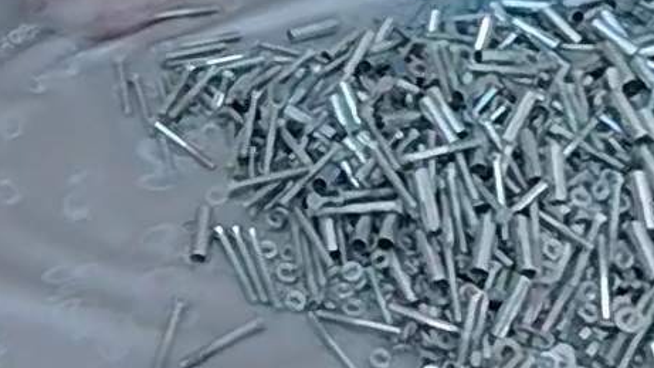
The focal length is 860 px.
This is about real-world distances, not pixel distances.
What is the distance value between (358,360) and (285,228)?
99mm

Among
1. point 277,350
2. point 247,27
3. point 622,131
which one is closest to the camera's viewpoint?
point 277,350

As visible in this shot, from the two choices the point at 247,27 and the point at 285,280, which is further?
the point at 247,27

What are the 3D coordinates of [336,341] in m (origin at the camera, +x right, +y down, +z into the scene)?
(0.005, 0.093, 0.520)

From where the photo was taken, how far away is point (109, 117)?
1.979 feet

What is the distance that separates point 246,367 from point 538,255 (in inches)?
7.55

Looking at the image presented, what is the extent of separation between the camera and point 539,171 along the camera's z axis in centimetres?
57.6

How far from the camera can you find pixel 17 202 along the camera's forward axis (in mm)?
548

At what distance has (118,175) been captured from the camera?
571mm

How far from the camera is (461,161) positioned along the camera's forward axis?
0.577 m

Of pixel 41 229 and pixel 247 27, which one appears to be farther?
pixel 247 27

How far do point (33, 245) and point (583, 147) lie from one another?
0.361m

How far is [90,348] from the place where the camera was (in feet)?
1.614

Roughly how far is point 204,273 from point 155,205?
2.44 inches

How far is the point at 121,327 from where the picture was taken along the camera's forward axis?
503mm

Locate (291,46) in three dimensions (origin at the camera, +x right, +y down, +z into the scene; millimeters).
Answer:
(-27, -105, 658)

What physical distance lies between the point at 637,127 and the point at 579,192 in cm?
6.4

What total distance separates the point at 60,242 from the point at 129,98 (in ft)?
0.433

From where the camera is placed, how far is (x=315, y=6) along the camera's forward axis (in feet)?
2.310

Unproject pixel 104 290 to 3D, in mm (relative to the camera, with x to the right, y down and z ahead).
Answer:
(-135, 65, 515)

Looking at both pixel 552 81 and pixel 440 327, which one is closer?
pixel 440 327

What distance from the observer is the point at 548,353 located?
530 millimetres

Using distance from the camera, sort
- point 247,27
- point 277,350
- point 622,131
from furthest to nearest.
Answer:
1. point 247,27
2. point 622,131
3. point 277,350
